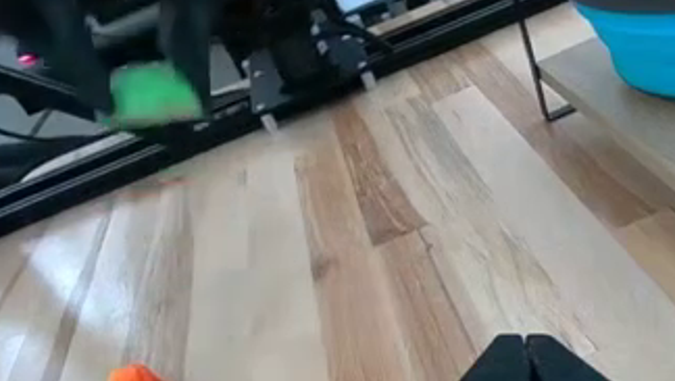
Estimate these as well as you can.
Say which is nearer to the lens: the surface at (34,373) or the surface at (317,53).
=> the surface at (34,373)
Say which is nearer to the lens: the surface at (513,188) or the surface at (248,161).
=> the surface at (513,188)
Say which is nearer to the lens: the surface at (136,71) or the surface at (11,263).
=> the surface at (136,71)
